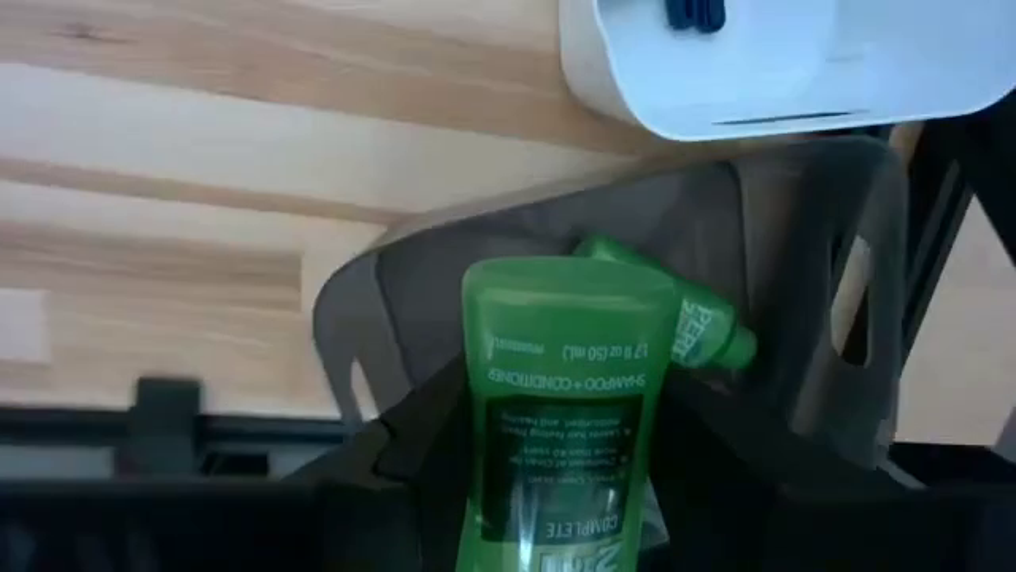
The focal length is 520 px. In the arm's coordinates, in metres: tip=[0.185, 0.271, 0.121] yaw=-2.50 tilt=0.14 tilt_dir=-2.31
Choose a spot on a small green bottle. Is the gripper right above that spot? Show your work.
Small green bottle: at (564, 398)
Where the gripper would land: (559, 375)
Gap right in the picture ~ -0.006 m
Gap up in the picture ~ 0.012 m, ignoring height (the point only appears below the landing spot because of the viewpoint)
Picture right, in the arm's axes = (cos(yaw), sin(yaw)) = (cos(-2.50), sin(-2.50)) = (-0.801, -0.598)
Picture up, in the arm's axes = (-sin(yaw), cos(yaw)) = (0.598, -0.801)
Move = gap right * picture right + gap up * picture up = -0.006 * (-0.801, -0.598) + 0.012 * (0.598, -0.801) = (0.012, -0.006) m
Goal = tip + move = (0.185, 0.271) + (0.012, -0.006) = (0.197, 0.265) m
Distance to move = sqrt(0.012**2 + (-0.006)**2) = 0.013 m
Lined up (within 0.02 m)? 0.013 < 0.02, so yes
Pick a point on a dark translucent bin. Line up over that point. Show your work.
Dark translucent bin: at (826, 318)
Where the gripper would land: (559, 375)
Gap right in the picture ~ 0.159 m
Gap up in the picture ~ -0.041 m, ignoring height (the point only appears above the landing spot because of the viewpoint)
Picture right, in the arm's axes = (cos(yaw), sin(yaw)) = (cos(-2.50), sin(-2.50)) = (-0.801, -0.598)
Picture up, in the arm's axes = (-sin(yaw), cos(yaw)) = (0.598, -0.801)
Move = gap right * picture right + gap up * picture up = 0.159 * (-0.801, -0.598) + (-0.041) * (0.598, -0.801) = (-0.152, -0.062) m
Goal = tip + move = (0.185, 0.271) + (-0.152, -0.062) = (0.033, 0.209) m
Distance to move = sqrt((-0.152)**2 + (-0.062)**2) = 0.164 m
Lined up already (within 0.02 m)? 0.164 >= 0.02, so no
